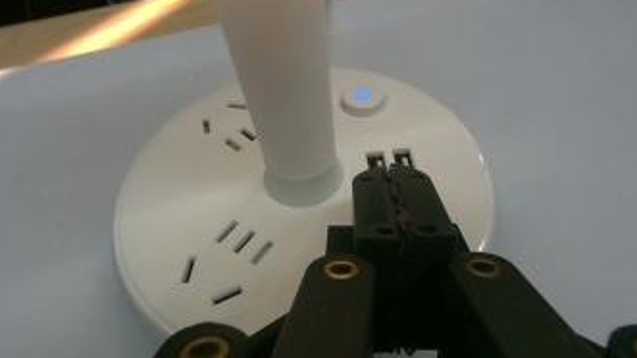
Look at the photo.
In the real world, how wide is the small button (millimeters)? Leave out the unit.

15

